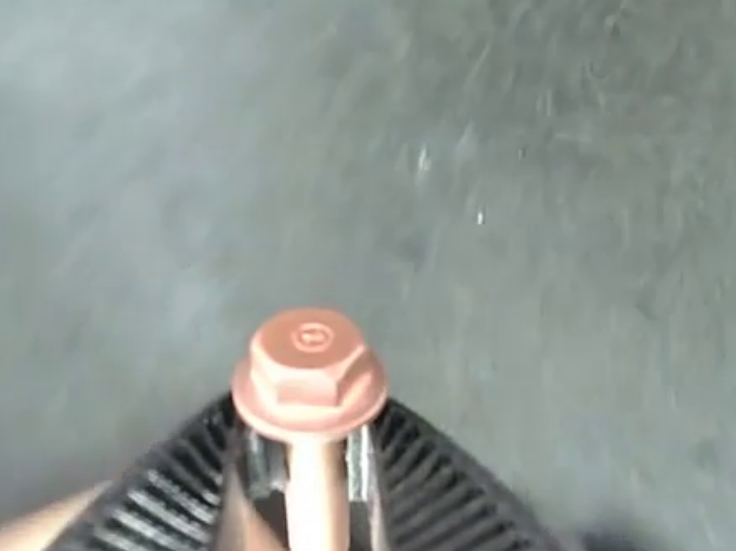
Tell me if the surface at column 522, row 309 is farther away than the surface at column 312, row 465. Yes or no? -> yes
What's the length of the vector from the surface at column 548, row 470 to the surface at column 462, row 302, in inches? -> 2
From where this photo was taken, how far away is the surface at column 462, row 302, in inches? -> 8
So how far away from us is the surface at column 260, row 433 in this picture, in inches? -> 5
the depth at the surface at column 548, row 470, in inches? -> 8
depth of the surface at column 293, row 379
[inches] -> 4
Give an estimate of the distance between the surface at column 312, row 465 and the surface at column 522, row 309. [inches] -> 4
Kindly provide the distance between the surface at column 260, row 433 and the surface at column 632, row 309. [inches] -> 5
